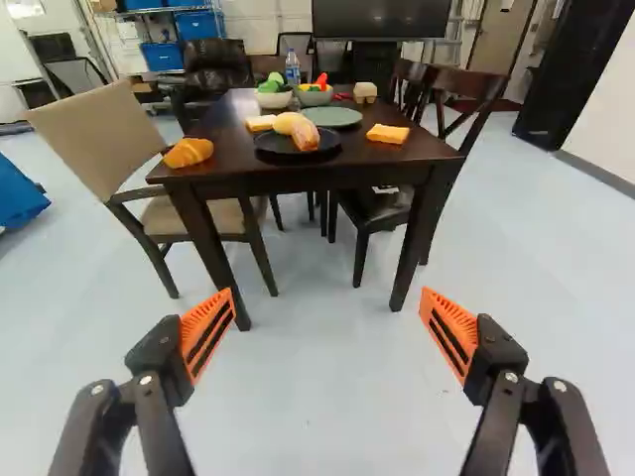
how long the croissant in real life
(Unit: cm) Just the number.
12.2
20 centimetres of clearance, enough for the croissant? Yes or no?
yes
distance from camera to the table, in cm? Just the number.
58.8
